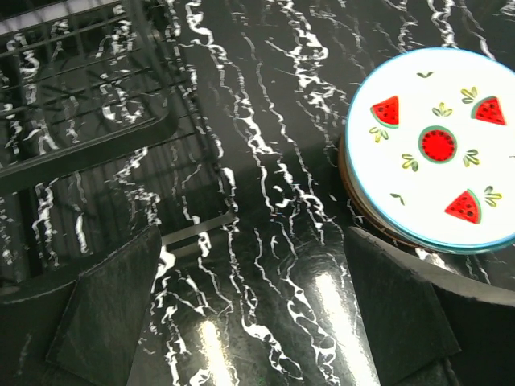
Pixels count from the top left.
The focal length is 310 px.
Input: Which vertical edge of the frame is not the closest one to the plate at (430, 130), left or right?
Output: left
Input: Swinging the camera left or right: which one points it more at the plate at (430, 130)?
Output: right
